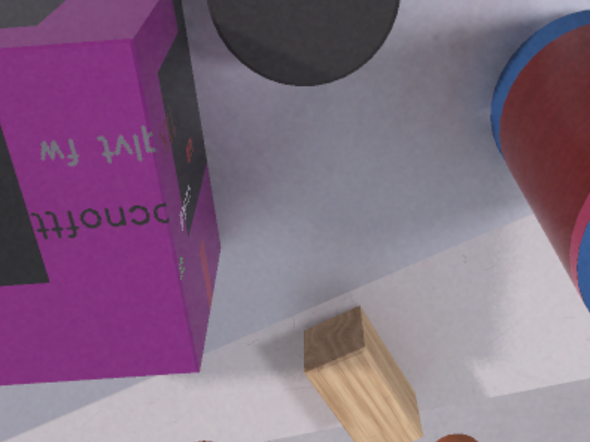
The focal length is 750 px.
| the box at (23, 188) z-depth | 20 cm |
| camera depth of the block at (361, 383) | 30 cm |
| viewer distance to the point at (462, 164) | 28 cm |
| the point at (216, 67) z distance from camera | 27 cm |
| point-to-point distance the point at (514, 90)–the box at (23, 188) | 16 cm |
| the block at (361, 383) to the point at (282, 95) straight line | 12 cm |
| farther of the point at (282, 95) and the point at (121, 302) | The point at (282, 95) |
